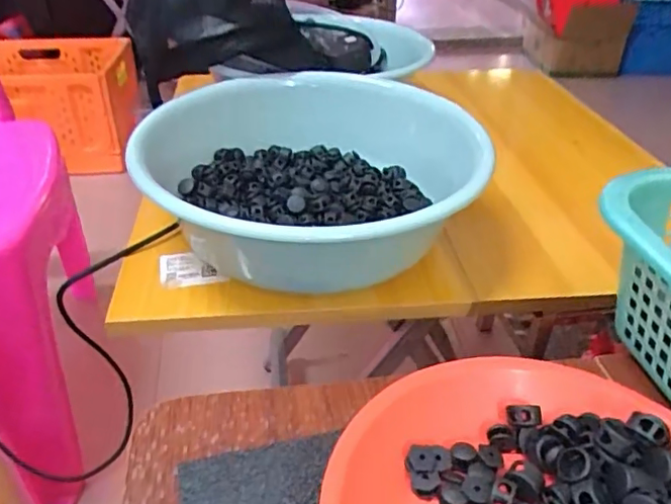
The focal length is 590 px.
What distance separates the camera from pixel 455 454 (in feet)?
0.981

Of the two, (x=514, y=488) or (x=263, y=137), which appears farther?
(x=263, y=137)

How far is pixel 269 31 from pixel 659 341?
500mm

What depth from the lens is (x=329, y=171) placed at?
1.930ft

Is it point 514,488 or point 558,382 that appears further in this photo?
point 558,382

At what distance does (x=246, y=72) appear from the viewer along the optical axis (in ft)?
2.163

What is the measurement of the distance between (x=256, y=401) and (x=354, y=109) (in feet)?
1.245

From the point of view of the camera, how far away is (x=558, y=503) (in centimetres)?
26.9

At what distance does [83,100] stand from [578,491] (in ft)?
5.168

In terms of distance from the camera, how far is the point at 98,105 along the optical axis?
1.539 m

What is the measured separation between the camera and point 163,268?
51.1 centimetres

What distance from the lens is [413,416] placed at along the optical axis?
304 millimetres

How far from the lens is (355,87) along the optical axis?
631mm

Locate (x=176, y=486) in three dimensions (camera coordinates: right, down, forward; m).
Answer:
(-0.079, 0.116, 0.292)

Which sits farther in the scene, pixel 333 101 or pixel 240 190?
pixel 333 101

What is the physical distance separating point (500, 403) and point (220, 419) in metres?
0.155

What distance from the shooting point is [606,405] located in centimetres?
31.8

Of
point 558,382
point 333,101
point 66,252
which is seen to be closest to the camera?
point 558,382

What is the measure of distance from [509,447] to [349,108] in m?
0.420

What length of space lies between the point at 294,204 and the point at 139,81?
1305 mm

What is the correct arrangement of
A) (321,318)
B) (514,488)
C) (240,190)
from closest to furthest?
(514,488)
(321,318)
(240,190)

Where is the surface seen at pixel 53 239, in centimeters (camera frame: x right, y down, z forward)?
(-38.5, -1.7, 79.5)

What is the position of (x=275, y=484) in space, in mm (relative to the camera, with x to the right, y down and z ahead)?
(-30, 114, 289)
